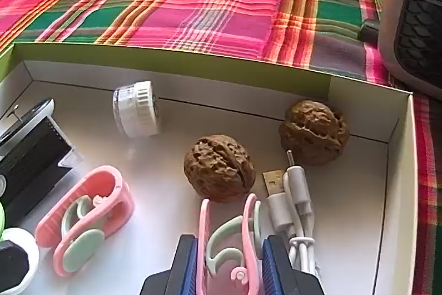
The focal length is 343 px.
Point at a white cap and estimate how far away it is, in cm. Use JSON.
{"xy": [134, 108], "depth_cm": 15.2}
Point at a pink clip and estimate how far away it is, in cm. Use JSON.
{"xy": [230, 265], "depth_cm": 11.4}
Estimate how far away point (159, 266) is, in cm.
13.1
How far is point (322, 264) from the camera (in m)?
0.126
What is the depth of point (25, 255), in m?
0.102
